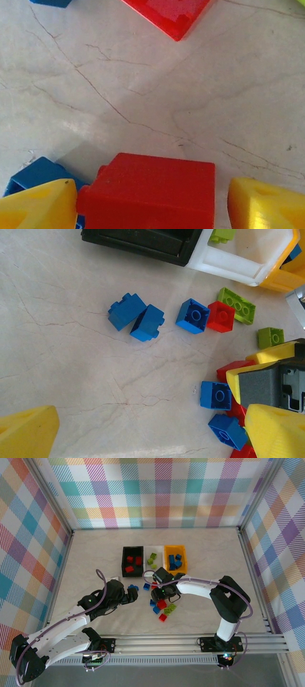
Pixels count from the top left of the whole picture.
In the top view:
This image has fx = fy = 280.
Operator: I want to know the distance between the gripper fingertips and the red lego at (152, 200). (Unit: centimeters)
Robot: 1.4
